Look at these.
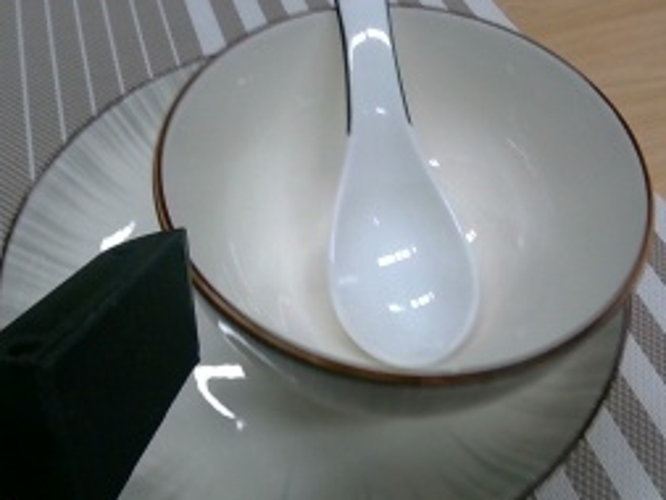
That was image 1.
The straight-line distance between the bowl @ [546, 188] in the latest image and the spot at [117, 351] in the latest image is 0.119 m.
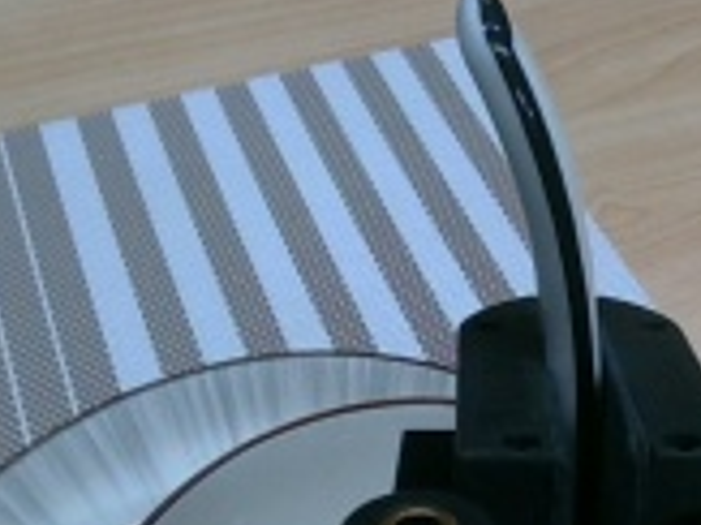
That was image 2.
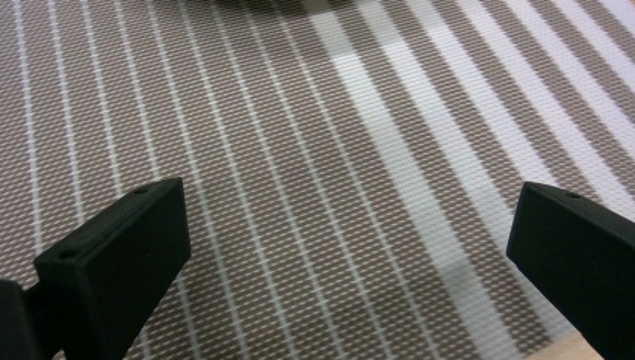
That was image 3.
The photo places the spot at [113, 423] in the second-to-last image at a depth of 0.211 m.
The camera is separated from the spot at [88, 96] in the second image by 0.323 m.
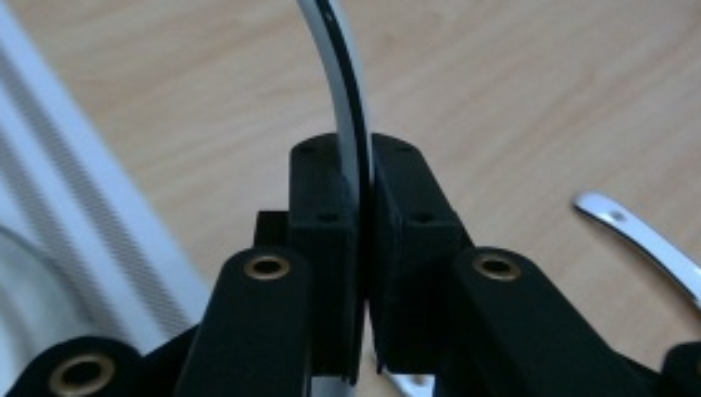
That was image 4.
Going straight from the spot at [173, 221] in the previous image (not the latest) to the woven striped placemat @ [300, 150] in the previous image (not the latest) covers 0.052 m.
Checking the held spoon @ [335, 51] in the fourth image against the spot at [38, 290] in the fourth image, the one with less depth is the held spoon @ [335, 51] in the fourth image.
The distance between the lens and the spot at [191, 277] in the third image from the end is 0.275 m.
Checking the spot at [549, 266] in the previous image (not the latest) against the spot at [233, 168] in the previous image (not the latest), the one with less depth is the spot at [549, 266] in the previous image (not the latest).
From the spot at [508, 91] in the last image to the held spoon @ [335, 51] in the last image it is 0.263 m.
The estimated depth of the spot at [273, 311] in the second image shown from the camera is 0.267 m.
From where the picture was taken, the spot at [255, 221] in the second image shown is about 0.289 m away.
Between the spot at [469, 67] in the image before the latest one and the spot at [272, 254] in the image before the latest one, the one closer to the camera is the spot at [272, 254] in the image before the latest one.
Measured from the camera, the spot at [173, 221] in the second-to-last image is 0.078 m away.
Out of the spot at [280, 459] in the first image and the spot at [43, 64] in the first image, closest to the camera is the spot at [280, 459] in the first image.
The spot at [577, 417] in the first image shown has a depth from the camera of 0.138 m.
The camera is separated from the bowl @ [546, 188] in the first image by 0.152 m.
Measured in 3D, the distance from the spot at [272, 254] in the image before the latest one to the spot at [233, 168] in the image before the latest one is 0.033 m.
